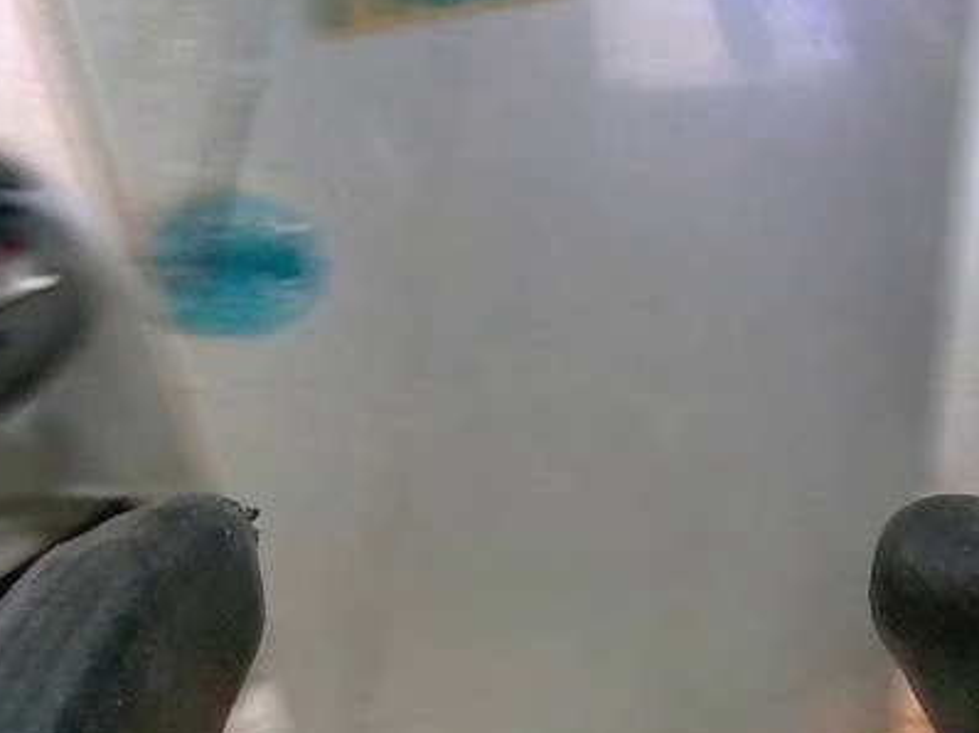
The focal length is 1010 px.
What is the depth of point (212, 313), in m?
0.446
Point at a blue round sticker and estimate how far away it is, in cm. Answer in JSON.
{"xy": [242, 259], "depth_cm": 44.0}
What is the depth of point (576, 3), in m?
0.448
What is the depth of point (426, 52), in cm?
43.2
